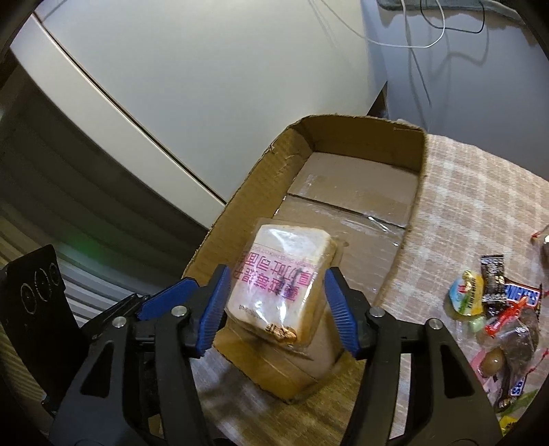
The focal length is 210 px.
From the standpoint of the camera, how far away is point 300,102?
1.002ft

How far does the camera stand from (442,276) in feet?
0.47

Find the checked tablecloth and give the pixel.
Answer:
[463, 192]

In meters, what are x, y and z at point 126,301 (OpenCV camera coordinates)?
(-0.135, 0.077, 0.145)

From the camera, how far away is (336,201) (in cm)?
23.3

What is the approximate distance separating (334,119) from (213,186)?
16.8 centimetres

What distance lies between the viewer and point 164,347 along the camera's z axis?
0.175 feet

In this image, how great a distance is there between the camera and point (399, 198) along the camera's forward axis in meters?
0.20

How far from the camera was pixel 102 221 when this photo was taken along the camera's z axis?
26.5 centimetres

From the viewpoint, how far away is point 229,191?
277mm

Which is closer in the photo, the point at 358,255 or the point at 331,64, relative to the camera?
the point at 358,255

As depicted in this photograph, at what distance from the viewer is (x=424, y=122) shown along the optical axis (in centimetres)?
54.2

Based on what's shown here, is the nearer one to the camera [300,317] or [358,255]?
[300,317]

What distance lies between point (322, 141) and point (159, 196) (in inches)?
8.41

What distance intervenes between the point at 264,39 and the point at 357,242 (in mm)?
286

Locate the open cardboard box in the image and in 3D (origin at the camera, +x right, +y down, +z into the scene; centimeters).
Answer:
(374,134), at (10.9, -9.1, 20.2)

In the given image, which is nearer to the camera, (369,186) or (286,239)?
(286,239)

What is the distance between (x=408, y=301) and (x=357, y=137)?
18.5cm

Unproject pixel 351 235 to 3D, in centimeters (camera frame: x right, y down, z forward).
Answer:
(7.6, 1.9, 20.5)
